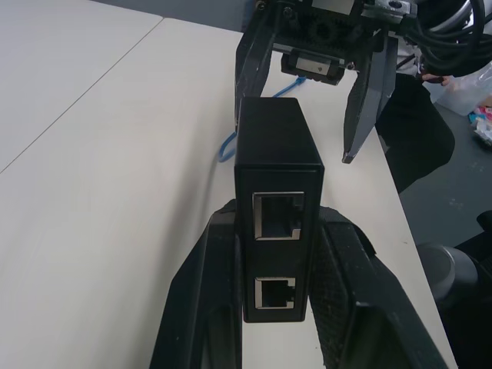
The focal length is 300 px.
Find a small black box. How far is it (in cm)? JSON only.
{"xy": [279, 169], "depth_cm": 6.8}
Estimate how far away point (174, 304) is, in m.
0.061
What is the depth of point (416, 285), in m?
0.258
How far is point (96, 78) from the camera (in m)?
0.392
